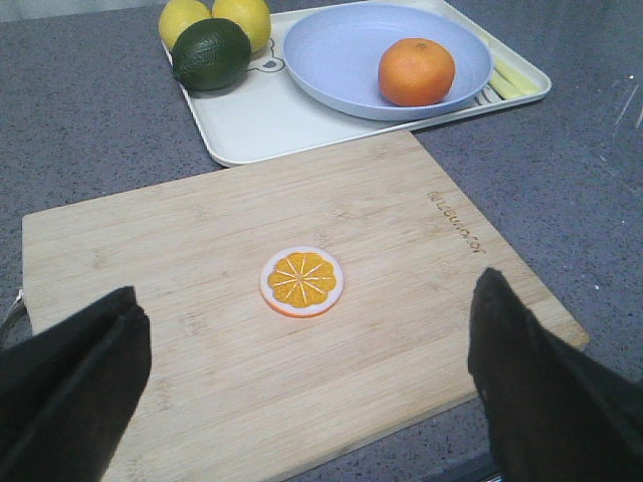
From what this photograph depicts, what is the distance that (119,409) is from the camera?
91mm

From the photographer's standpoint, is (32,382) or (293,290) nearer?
(32,382)

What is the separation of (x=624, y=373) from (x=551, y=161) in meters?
0.209

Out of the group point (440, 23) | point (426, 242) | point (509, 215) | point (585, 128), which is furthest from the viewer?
point (440, 23)

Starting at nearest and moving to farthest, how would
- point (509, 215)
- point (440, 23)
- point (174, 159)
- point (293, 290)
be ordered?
point (293, 290), point (509, 215), point (174, 159), point (440, 23)

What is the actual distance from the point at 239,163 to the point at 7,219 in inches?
7.18

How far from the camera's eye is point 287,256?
0.347 metres

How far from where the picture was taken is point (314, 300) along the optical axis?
1.059 ft

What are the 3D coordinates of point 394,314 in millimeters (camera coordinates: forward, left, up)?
(323, -47, -63)

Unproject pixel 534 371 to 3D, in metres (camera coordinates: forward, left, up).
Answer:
(0.082, -0.035, -0.025)

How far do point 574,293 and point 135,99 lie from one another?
43.4 centimetres

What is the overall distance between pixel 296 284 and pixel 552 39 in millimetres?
509

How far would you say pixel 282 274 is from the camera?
0.336 m

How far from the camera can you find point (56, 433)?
71 mm

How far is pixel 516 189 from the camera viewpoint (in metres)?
0.429

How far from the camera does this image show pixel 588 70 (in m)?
0.576

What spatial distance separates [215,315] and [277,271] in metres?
0.051

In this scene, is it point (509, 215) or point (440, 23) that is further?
point (440, 23)

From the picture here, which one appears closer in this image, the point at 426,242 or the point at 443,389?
the point at 443,389

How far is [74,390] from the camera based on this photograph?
0.075 meters

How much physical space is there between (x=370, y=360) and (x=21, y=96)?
43.7 cm

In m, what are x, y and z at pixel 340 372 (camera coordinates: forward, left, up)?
(0.294, -0.011, -0.091)

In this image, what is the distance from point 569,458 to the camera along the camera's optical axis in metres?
0.074
